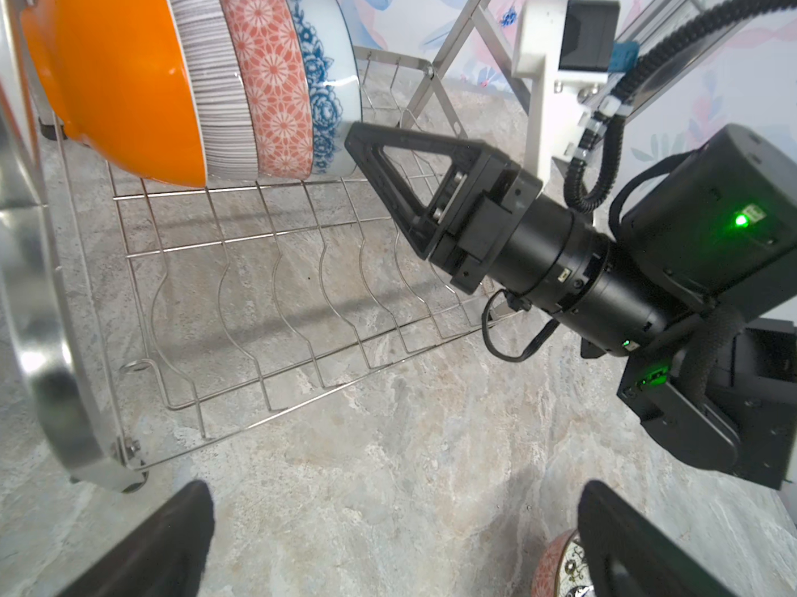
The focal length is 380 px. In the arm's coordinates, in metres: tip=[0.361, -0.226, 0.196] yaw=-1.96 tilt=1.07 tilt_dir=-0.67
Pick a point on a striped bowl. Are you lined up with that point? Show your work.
Striped bowl: at (212, 73)
Going straight down, the gripper lands at: (263, 515)
Gap right in the picture ≈ -0.079 m
Gap up in the picture ≈ 0.173 m
Picture right, in the arm's axes = (cos(yaw), sin(yaw)) = (cos(-1.96), sin(-1.96)) = (-0.379, -0.925)
Picture up, in the arm's axes = (-sin(yaw), cos(yaw)) = (0.925, -0.379)
Move = gap right × picture right + gap up × picture up = -0.079 × (-0.379, -0.925) + 0.173 × (0.925, -0.379) = (0.190, 0.008) m
Target = tip + move = (0.361, -0.226) + (0.190, 0.008) = (0.551, -0.218) m
Distance to move = √(0.190² + 0.008²) = 0.190 m
Lined up (within 0.02 m)? 0.190 ≥ 0.02, so no
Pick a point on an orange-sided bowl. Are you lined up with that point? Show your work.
Orange-sided bowl: at (117, 62)
Going straight down, the gripper lands at: (263, 515)
Gap right in the picture ≈ -0.113 m
Gap up in the picture ≈ 0.160 m
Picture right, in the arm's axes = (cos(yaw), sin(yaw)) = (cos(-1.96), sin(-1.96)) = (-0.379, -0.925)
Picture up, in the arm's axes = (-sin(yaw), cos(yaw)) = (0.925, -0.379)
Move = gap right × picture right + gap up × picture up = -0.113 × (-0.379, -0.925) + 0.160 × (0.925, -0.379) = (0.191, 0.044) m
Target = tip + move = (0.361, -0.226) + (0.191, 0.044) = (0.552, -0.182) m
Distance to move = √(0.191² + 0.044²) = 0.196 m
Lined up (within 0.02 m)? 0.196 ≥ 0.02, so no
